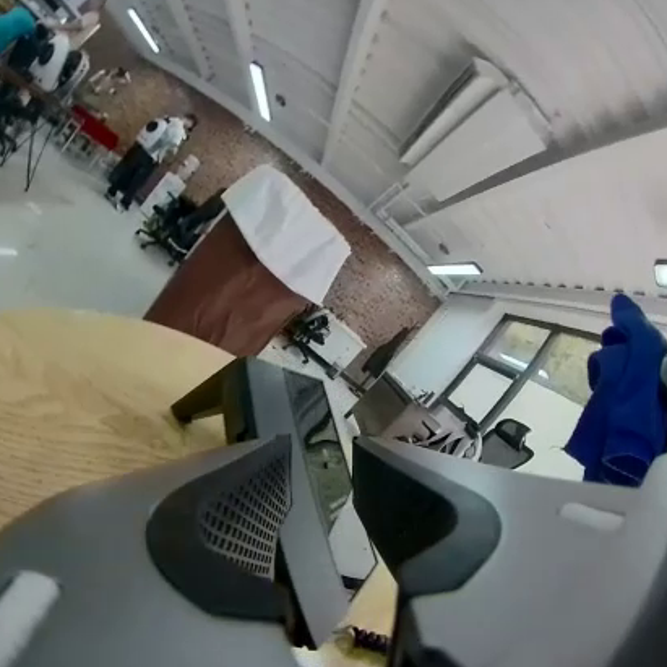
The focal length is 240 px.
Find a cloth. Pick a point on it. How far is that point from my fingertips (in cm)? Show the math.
Where the fingertips would meet: at (335, 433), depth ≈ 11.0 cm
Cloth: at (294, 240), depth ≈ 70.5 cm
Forward = object depth - fingertip depth = 70.5 - 11.0 = 59.5 cm
Right of the fingertips ≈ -7.8 cm
Down from the fingertips ≈ -29.2 cm
Straight-line distance = √(forward² + right² + down²) = √(59.5² + (-7.8)² + (-29.2)²) = 66.7 cm
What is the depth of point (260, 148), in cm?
385.0
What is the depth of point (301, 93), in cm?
271.8
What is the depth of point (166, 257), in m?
2.75
